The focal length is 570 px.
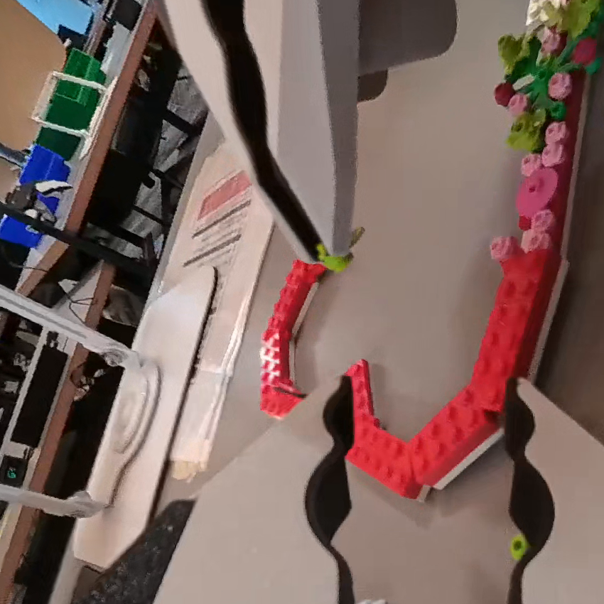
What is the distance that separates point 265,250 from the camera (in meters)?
0.392

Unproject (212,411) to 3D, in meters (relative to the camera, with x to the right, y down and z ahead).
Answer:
(-0.051, 0.069, 0.359)

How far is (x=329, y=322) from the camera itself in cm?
28.2

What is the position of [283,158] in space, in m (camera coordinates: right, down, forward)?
(-0.002, -0.030, 0.146)

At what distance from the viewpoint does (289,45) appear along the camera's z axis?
13.7 centimetres

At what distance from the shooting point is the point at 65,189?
1.858 metres

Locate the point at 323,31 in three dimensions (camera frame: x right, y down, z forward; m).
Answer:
(0.007, -0.053, 0.135)

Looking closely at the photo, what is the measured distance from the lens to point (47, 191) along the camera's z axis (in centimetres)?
185.5

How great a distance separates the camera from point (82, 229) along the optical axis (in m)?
1.771

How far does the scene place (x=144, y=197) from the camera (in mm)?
4804

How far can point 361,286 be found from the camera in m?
0.271

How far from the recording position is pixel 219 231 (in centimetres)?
49.1
